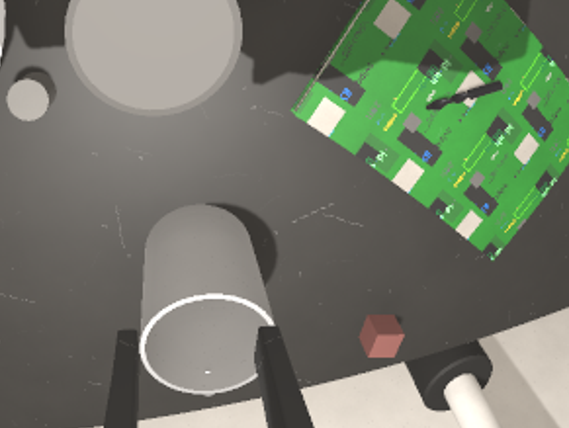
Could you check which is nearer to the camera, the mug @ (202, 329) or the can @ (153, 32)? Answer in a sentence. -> The can is closer to the camera.
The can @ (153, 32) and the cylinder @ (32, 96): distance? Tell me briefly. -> About 12.4 cm apart.
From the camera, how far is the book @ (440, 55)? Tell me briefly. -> Roughly 31.6 cm.
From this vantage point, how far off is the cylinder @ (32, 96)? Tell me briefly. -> Looks like 25.3 cm.
